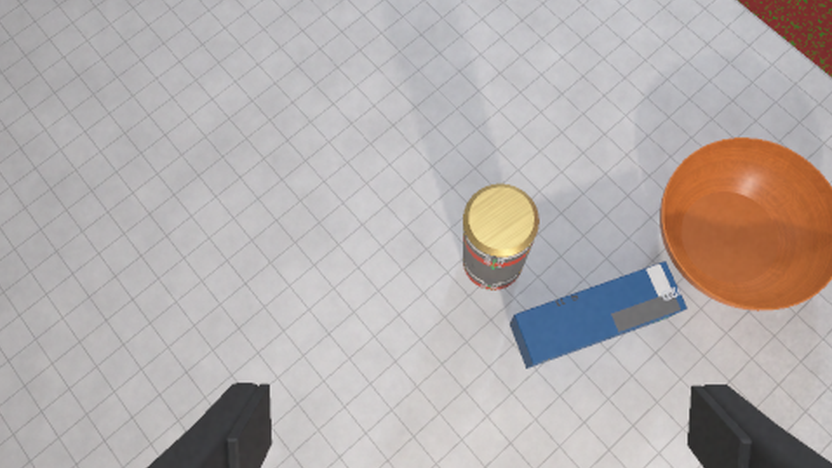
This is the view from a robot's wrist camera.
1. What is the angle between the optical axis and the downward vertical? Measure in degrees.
16
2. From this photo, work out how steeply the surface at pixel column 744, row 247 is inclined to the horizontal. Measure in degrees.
0
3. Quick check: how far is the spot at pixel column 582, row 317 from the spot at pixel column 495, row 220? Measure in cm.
11.8
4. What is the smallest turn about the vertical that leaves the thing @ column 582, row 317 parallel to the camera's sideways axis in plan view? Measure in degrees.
19
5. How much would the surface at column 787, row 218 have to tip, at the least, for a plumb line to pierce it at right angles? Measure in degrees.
43
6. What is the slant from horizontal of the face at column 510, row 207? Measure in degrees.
0
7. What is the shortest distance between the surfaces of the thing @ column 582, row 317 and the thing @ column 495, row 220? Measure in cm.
3.0
